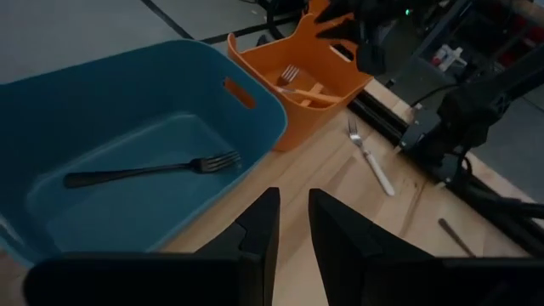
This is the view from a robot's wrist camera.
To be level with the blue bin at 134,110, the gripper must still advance 258 millimetres.
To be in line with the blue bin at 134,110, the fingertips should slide 192 millimetres left.
